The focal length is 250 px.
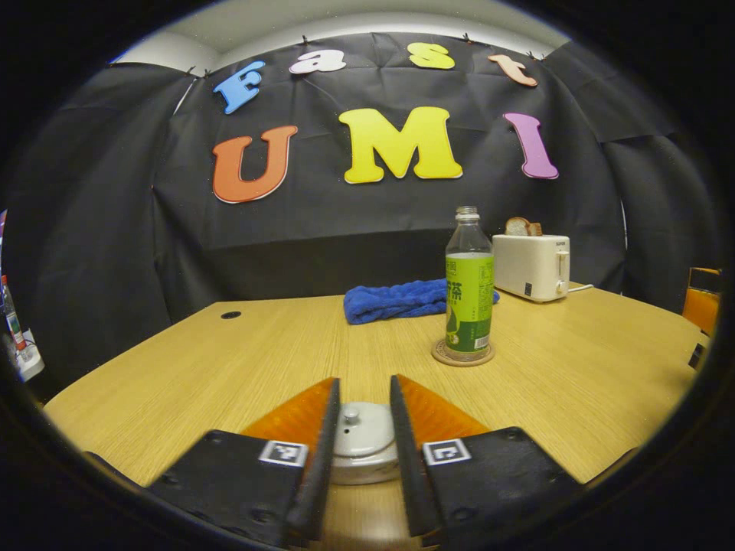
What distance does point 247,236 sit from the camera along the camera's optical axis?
24.15 inches

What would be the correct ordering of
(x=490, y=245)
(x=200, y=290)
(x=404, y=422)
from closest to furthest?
(x=404, y=422), (x=490, y=245), (x=200, y=290)

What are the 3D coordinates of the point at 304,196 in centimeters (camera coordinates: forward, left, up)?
(60.5, 16.7, 24.0)

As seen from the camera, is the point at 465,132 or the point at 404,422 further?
the point at 465,132

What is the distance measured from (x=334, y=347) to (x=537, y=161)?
80.1 centimetres

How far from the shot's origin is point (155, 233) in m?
0.576

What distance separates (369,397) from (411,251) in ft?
1.492

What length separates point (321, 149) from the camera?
0.600 m

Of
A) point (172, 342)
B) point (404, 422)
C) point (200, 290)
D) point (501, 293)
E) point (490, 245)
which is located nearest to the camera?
point (404, 422)

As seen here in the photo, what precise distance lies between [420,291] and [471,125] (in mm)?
596

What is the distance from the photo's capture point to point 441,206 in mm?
589

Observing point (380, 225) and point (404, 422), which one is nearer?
point (404, 422)

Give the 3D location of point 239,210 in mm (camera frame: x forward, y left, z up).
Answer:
(612, 366, 213)

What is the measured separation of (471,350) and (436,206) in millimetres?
453

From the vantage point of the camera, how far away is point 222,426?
152 millimetres

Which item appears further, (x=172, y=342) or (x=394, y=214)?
(x=394, y=214)

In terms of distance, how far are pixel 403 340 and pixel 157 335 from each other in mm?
492

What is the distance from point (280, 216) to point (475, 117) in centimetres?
69.3

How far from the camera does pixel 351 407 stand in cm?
11.4

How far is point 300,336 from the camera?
1.238ft

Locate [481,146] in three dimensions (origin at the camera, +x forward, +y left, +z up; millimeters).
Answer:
(566, -337, 429)

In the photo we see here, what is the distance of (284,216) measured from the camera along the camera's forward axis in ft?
1.995

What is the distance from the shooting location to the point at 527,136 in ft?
1.747
